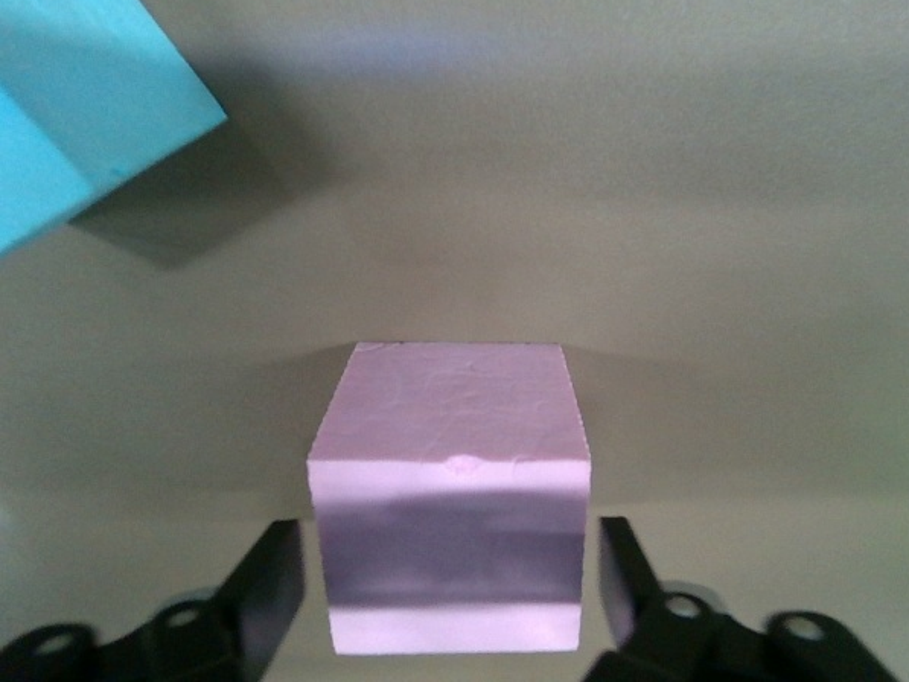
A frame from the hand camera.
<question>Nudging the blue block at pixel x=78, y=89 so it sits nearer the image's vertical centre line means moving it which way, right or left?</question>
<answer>right</answer>
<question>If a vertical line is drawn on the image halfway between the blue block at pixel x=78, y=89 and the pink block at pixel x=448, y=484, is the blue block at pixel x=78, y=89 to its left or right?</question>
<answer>left</answer>
